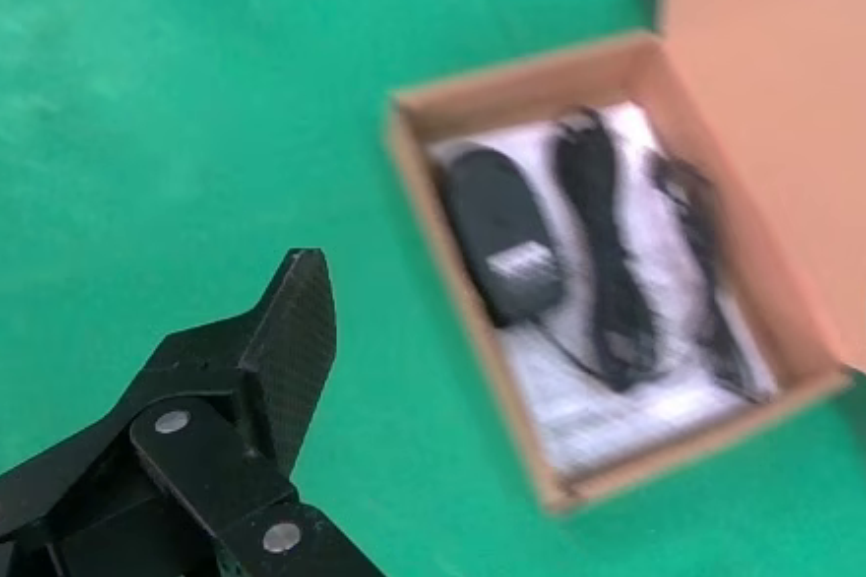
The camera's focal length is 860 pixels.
**Question:** Give me the range from the camera to the mouse. No need to be exact.
**Answer:** About 509 mm

**Question:** the mouse, width
No need to be exact.
**Answer:** About 54 mm

**Question:** Before I go further, how long is the mouse? No need to be exact.
**Answer:** About 111 mm

